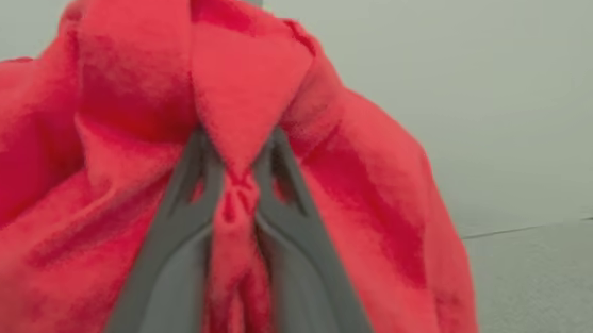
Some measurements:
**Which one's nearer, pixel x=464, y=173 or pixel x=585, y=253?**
pixel x=585, y=253

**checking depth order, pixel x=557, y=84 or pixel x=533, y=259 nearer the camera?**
pixel x=533, y=259

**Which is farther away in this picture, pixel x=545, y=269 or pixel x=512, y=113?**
pixel x=512, y=113

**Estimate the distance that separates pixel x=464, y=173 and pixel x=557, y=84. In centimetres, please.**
20.7

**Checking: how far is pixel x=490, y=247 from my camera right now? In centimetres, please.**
62.2

